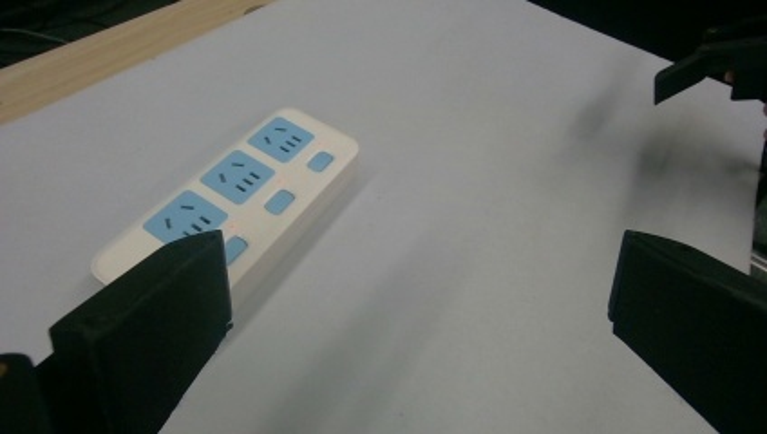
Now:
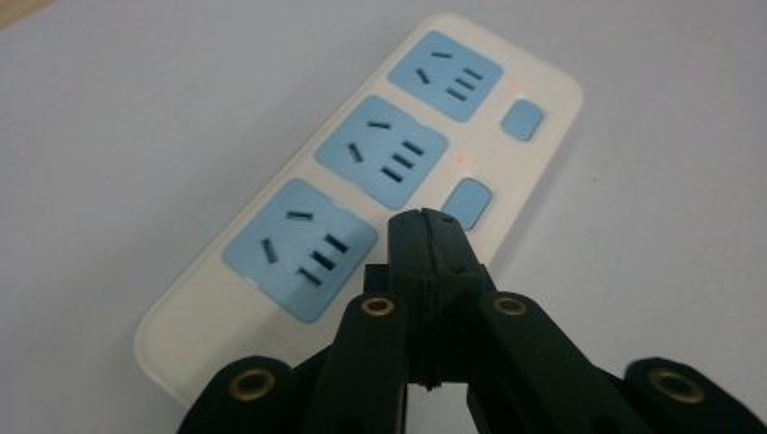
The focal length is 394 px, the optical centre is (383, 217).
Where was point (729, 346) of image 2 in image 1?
[441, 282]
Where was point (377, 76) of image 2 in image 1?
[241, 140]
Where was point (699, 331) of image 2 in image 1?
[425, 275]
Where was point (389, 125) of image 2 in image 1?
[243, 165]
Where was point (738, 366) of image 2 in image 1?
[444, 291]
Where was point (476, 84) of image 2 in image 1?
[297, 143]
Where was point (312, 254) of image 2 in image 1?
[191, 225]
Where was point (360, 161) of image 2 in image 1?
[224, 182]
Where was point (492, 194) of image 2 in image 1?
[295, 197]
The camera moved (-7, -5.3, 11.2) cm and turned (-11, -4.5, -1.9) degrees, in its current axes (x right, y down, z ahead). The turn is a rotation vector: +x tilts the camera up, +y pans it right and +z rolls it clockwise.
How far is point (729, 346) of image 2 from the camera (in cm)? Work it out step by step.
In image 1: (441, 282)
Lens distortion: small
With the camera's turn undone = (441, 282) rotated by (11, 4.5, 1.9) degrees = (471, 209)
Disparity in x = 471 - 729 = -258 px
Pixels from centre = 471 - 383 = 88 px
Depth = (focal length * move right - pixels from centre * move ahead) / disparity = (394 * (-7) - 88 * 11.2) / (-258) = (-2758 - 985.6) / (-258) = -3743.6 / (-258) = 14.5 cm
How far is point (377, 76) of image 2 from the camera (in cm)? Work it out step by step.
In image 1: (241, 140)
Lens distortion: small
With the camera's turn undone = (241, 140) rotated by (11, 4.5, 1.9) degrees = (272, 56)
Disparity in x = 272 - 377 = -105 px
Pixels from centre = 272 - 383 = -111 px
Depth = (focal length * move right - pixels from centre * move ahead) / disparity = (394 * (-7) - (-111) * 11.2) / (-105) = (-2758 - (-1243.2)) / (-105) = -1514.8 / (-105) = 14.4 cm
